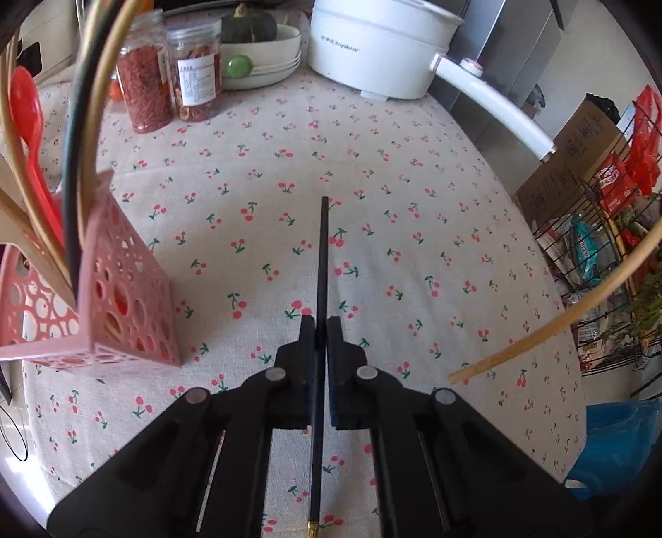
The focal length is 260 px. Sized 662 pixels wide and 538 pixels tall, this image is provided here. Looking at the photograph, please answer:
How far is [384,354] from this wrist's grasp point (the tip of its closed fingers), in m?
0.060

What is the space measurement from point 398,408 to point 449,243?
0.192 m

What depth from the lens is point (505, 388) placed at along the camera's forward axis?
6.06 inches

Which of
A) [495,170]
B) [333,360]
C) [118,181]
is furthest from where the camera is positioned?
[495,170]

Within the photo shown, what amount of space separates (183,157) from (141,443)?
24.2 centimetres

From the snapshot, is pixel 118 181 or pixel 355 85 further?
pixel 355 85

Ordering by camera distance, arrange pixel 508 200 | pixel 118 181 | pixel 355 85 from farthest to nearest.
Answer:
pixel 355 85
pixel 508 200
pixel 118 181

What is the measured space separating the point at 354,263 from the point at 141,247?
14.4 cm

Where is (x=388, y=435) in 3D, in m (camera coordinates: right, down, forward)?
(0.017, 0.044, 0.051)

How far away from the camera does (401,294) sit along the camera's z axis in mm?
183

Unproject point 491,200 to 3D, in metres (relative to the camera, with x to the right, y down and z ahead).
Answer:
(0.216, -0.074, 0.262)

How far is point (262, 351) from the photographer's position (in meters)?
0.149

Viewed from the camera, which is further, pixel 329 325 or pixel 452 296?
pixel 452 296

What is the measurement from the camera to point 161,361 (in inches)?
4.20

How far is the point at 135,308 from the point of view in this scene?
92 millimetres

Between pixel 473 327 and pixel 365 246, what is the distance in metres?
0.115

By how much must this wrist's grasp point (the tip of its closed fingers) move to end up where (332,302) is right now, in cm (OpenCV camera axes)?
(0.9, -0.6, 4.2)

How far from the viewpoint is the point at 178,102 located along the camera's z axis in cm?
21.3

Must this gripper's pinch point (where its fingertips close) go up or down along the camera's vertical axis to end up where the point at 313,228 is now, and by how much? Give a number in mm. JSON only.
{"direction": "up", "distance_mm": 59}

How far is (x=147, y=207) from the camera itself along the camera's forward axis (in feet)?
0.587

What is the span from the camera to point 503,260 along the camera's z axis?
8.62 inches

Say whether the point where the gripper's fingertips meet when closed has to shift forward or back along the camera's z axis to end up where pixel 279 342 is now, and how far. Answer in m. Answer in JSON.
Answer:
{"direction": "forward", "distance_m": 0.023}

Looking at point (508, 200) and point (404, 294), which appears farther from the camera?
point (508, 200)

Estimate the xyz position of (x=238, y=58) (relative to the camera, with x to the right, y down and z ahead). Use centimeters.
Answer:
(-8.6, -21.3, 19.7)

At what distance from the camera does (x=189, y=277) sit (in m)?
0.162

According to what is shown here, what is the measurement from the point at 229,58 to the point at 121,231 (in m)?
0.240

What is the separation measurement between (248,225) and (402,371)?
6.07 inches
